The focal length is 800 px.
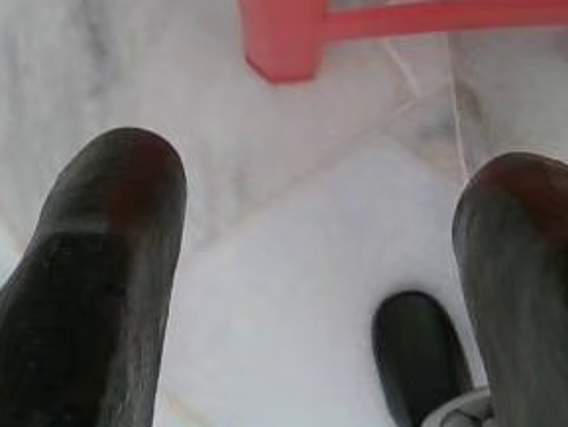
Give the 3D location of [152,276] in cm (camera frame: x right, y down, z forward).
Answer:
(-1.4, 0.7, 8.4)

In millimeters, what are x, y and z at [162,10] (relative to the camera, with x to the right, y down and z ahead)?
(-110, -182, 713)

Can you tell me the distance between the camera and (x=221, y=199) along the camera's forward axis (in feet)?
2.29

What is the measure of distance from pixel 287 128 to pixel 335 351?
19.2cm

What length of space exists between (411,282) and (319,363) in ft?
0.34

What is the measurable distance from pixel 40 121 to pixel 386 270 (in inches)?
13.24

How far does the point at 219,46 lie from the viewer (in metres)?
0.70

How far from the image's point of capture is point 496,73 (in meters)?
0.68

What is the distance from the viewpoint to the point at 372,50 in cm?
69.0

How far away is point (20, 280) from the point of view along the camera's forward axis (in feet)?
0.22

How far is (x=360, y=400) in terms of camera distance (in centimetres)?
67.8

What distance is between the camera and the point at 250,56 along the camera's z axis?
0.67 metres

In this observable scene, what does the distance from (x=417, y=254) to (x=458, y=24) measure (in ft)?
0.67

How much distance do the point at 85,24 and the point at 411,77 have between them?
0.978 feet

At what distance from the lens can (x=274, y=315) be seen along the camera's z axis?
2.258ft

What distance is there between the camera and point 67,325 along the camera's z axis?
0.06m

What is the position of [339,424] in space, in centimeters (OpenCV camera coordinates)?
(4.5, 17.3, 67.9)

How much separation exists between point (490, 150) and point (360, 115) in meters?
0.11
